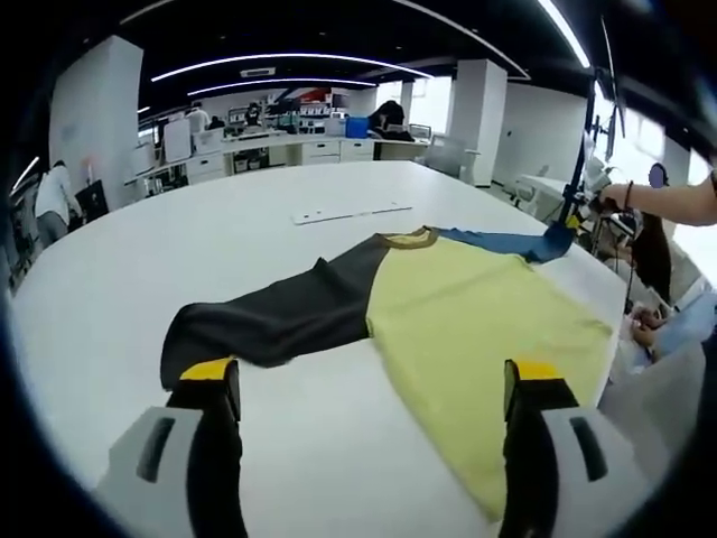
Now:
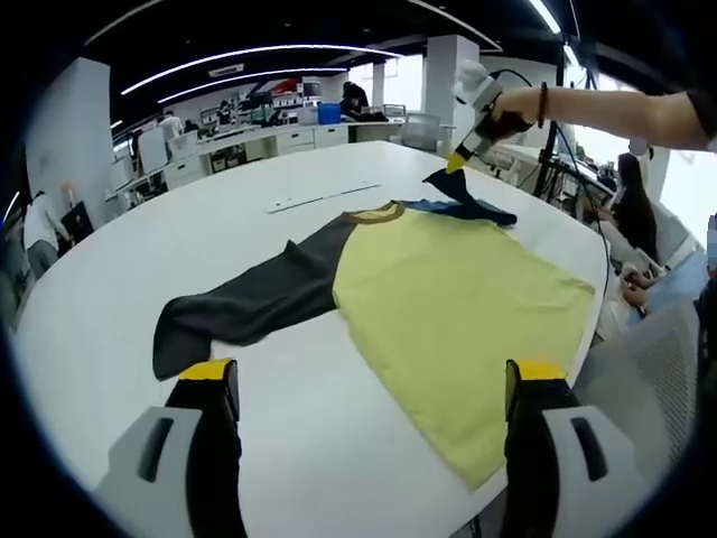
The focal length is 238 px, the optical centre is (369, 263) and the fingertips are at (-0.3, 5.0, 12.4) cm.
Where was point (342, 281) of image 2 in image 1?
[375, 308]
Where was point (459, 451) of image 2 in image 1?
[486, 486]
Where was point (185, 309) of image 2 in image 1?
[201, 318]
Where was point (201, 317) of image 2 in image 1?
[219, 329]
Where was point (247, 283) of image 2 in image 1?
[272, 298]
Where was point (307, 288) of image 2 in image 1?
[339, 312]
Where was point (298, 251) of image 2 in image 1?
[329, 270]
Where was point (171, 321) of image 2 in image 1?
[185, 328]
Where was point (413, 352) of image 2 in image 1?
[446, 388]
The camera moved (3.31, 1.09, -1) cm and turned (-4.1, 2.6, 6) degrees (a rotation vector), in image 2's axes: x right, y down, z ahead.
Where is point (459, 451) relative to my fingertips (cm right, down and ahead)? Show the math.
In image 1: (486, 486)
Lens distortion: too large to triangulate
Estimated depth: about 13.9 cm
Right of the camera: about 7.4 cm
Down from the camera: about 15.4 cm
From the fingertips = (right, down, depth) - fingertips = (7.4, 15.4, 13.9) - (-0.3, 5.0, 12.4) = (7.7, 10.4, 1.5) cm
Between the fingers? no
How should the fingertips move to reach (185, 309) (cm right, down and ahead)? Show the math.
In image 1: (201, 318)
Lens distortion: too large to triangulate
Estimated depth: about 22.9 cm
Right of the camera: about -23.3 cm
Down from the camera: about 5.8 cm
From the fingertips = (right, down, depth) - fingertips = (-23.3, 5.8, 22.9) - (-0.3, 5.0, 12.4) = (-23.0, 0.8, 10.5) cm
Between the fingers? no
